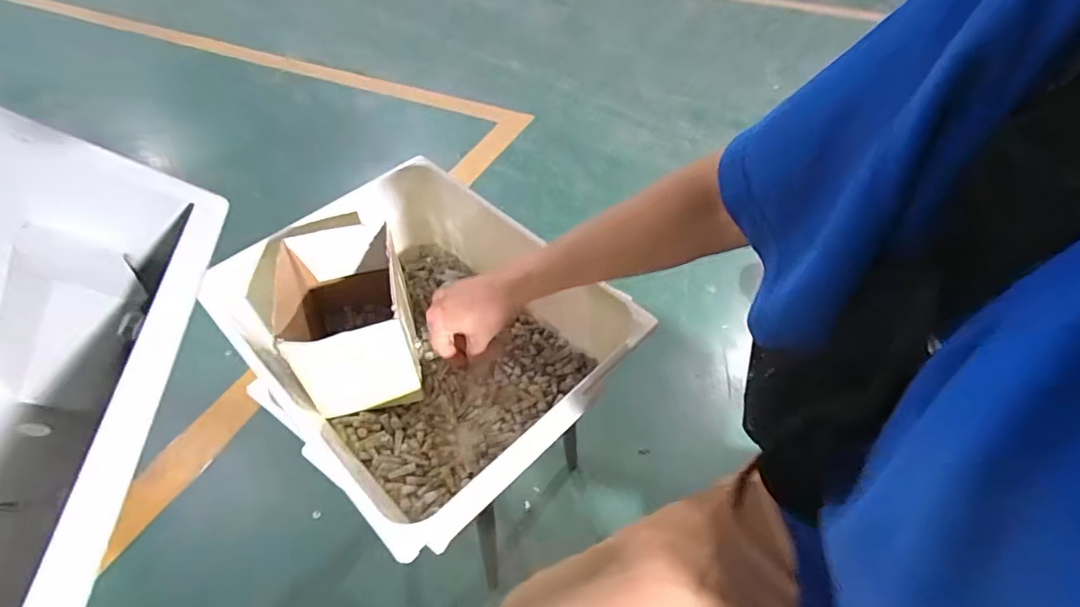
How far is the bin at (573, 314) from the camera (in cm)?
52.2
